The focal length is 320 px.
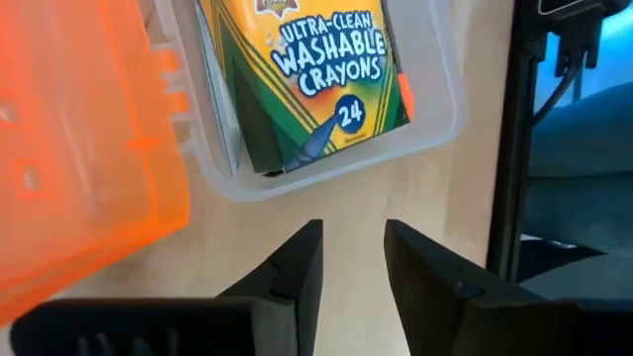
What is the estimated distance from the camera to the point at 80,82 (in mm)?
124

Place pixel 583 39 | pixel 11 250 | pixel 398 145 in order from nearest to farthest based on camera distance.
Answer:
1. pixel 11 250
2. pixel 398 145
3. pixel 583 39

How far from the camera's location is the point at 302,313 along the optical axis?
0.222 ft

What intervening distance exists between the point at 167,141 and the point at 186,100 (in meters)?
0.02

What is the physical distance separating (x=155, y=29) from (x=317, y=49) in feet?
0.23

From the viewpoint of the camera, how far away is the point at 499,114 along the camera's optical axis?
24.0 centimetres

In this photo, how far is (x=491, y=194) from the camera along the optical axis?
0.759 ft

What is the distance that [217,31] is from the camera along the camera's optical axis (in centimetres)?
13.1

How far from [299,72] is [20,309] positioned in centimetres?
13.5

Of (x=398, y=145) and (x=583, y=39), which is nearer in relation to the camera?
(x=398, y=145)

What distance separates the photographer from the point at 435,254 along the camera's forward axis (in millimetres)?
78

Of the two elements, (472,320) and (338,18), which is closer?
(472,320)

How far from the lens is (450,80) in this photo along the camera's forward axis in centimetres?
21.6

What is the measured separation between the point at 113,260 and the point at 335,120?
0.11 meters

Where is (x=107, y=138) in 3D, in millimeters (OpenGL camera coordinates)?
(-85, 17, -128)

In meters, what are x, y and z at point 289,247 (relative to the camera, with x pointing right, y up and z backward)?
(-0.008, -0.017, -0.082)

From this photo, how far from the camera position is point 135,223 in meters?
0.13
